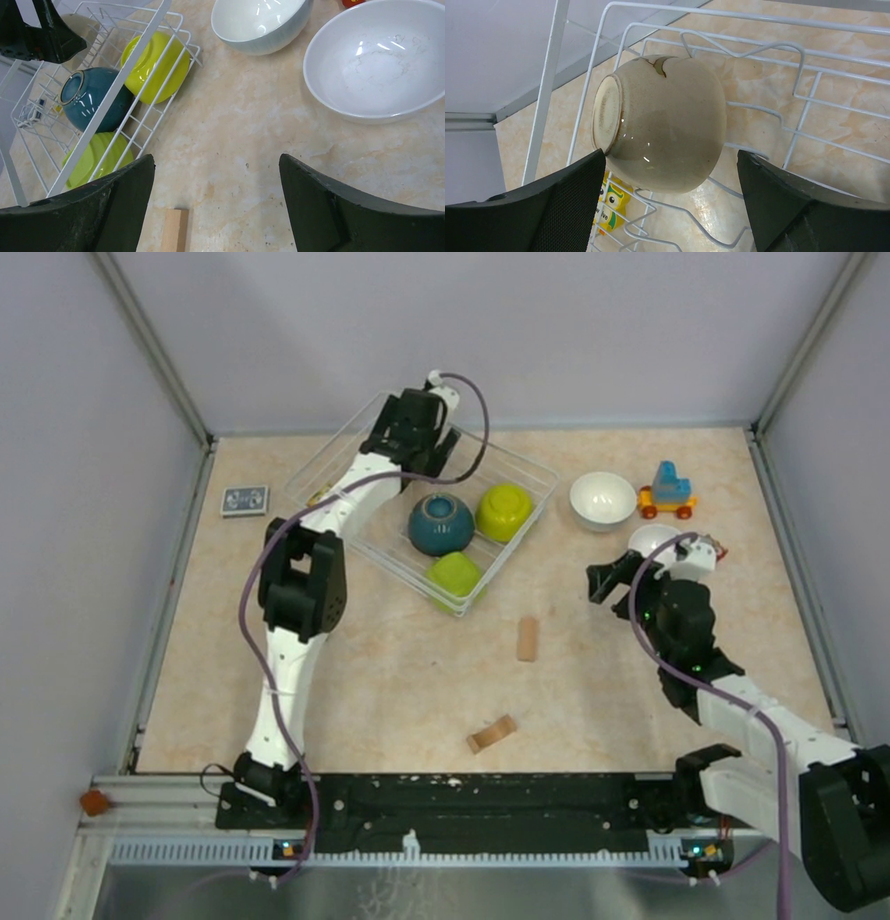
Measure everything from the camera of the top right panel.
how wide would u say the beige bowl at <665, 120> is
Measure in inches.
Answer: Looks like 3.9 in.
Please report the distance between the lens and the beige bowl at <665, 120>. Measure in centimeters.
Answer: Looks like 13.5 cm.
